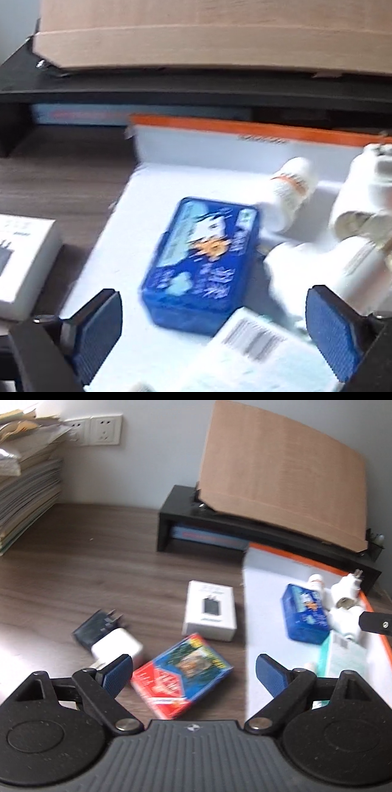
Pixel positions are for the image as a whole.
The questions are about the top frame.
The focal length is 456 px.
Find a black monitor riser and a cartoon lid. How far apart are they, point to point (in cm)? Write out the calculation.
Black monitor riser: pixel (246, 100), depth ≈ 34.3 cm
Cartoon lid: pixel (201, 265), depth ≈ 26.9 cm
Gap in the image plane ≈ 11.7 cm
Depth gap = 34.3 - 26.9 = 7.4 cm
Straight-line distance = sqrt(gap in the image plane^2 + depth gap^2) = sqrt(11.7^2 + 7.4^2) = 13.8 cm
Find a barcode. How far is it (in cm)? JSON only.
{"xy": [252, 338], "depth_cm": 23.0}
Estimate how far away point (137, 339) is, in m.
0.268
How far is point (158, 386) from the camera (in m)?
0.244
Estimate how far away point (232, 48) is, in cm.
35.1
